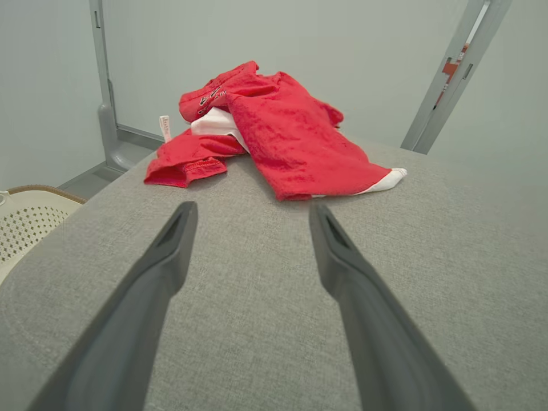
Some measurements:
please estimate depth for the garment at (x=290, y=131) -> About 313 mm.
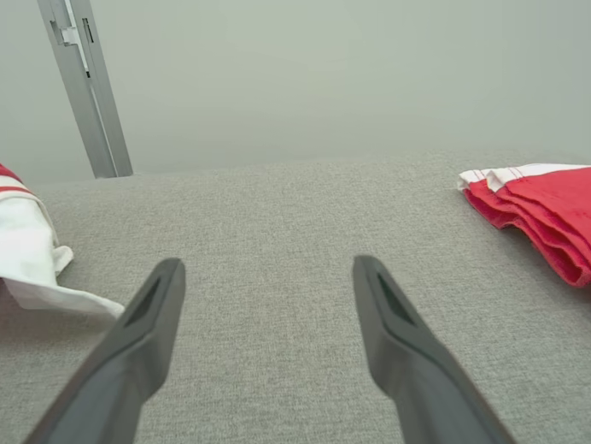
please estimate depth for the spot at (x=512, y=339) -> About 239 mm.
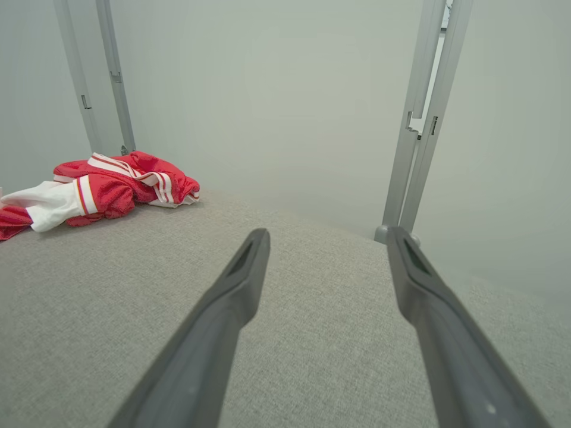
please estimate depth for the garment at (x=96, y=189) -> About 395 mm.
